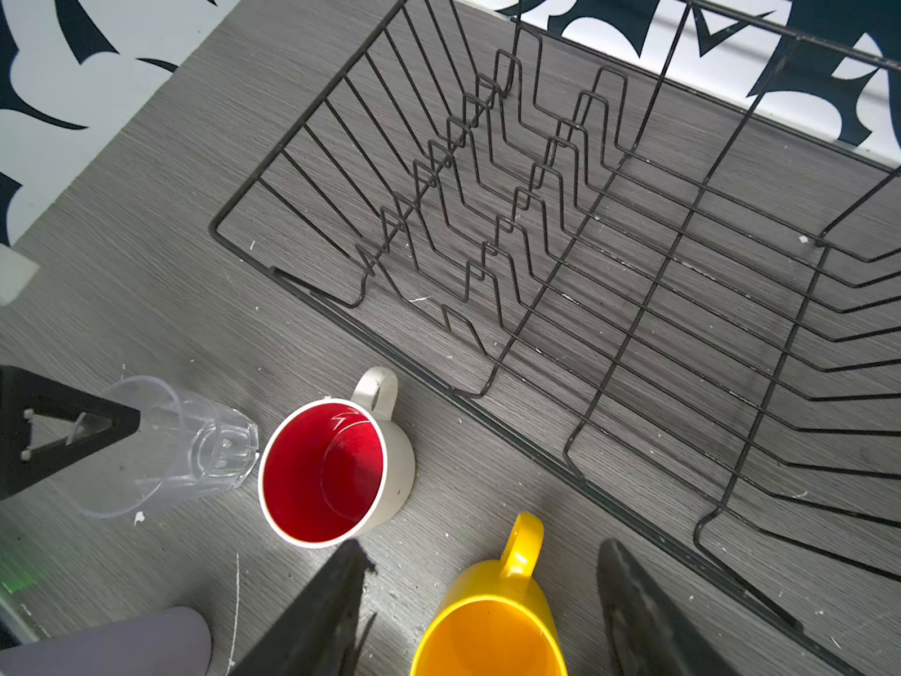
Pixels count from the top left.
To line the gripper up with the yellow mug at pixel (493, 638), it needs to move 1 centimeter right.
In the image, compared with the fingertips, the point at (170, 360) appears higher.
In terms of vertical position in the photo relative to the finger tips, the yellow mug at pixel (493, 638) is further down.
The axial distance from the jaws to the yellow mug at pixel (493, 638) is 9 centimeters.
